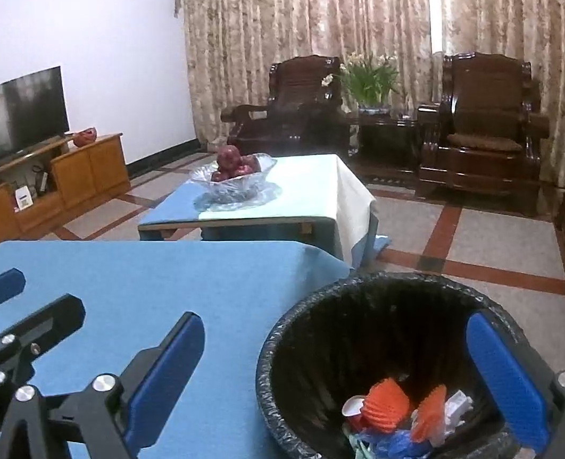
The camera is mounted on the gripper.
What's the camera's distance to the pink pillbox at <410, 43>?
Can't see any pink pillbox.

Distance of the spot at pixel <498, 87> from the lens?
72.7 inches.

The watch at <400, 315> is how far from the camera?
Not found.

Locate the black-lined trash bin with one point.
<389, 280>

